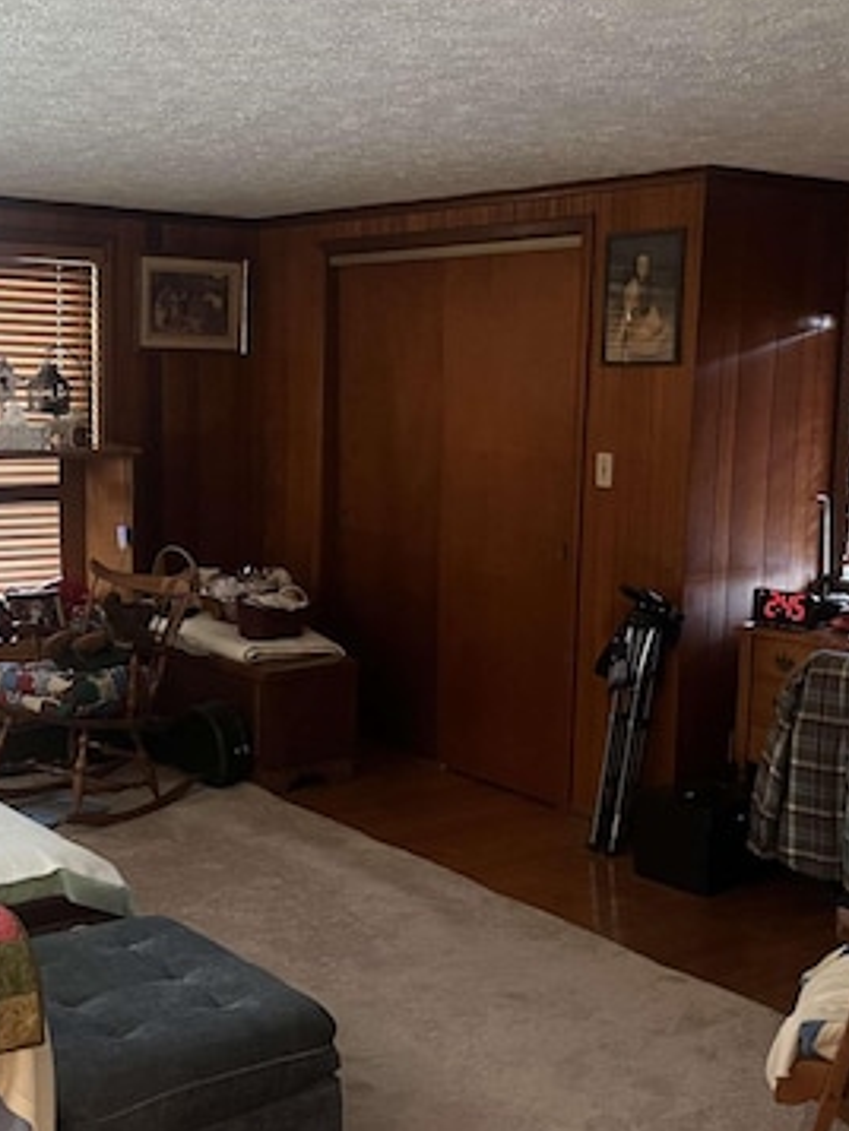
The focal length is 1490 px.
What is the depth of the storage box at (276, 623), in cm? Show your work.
Endpoints: (235, 617), (306, 626)
Physical span ~ 26.9 cm
Span in pixels = sqrt((306 - 235)**2 + (626 - 617)**2) = 72 px
Depth = focal length * physical span / span in pixels = 1490 * 26.9 / 72 = 556.7 cm
